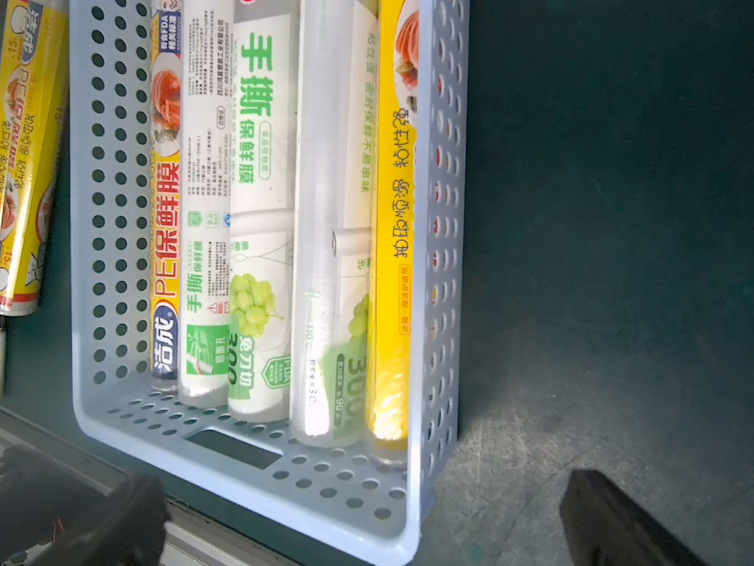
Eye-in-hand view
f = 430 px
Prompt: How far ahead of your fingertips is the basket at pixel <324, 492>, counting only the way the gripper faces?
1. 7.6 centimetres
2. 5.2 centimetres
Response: 1

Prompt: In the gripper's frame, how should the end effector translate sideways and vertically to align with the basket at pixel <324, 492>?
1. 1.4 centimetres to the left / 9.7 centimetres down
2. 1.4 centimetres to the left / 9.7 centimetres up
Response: 1

